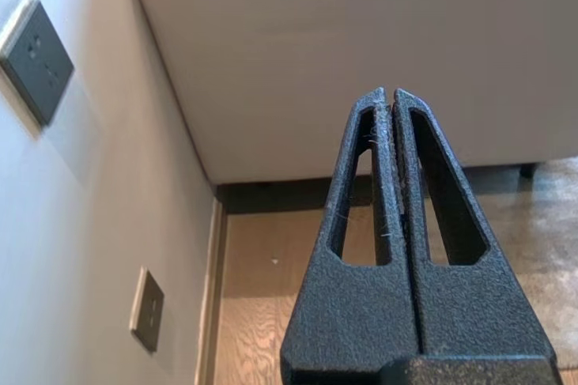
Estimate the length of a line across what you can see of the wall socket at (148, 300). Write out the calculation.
Real span ≈ 8.8 cm
Edges: (142, 343), (152, 277)
Span in pixels = sqrt((152 - 142)^2 + (343 - 277)^2) = 67 px
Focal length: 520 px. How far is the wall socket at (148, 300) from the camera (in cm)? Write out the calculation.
Distance = focal length * real span / span in pixels = 520 * 8.8 / 67 = 68.3 cm
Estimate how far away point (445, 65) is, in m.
0.893
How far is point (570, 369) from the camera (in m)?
0.985
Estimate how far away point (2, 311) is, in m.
0.394
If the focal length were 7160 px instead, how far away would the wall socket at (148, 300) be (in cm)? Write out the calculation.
Distance = focal length * real span / span in pixels = 7160 * 8.8 / 67 = 940.4 cm
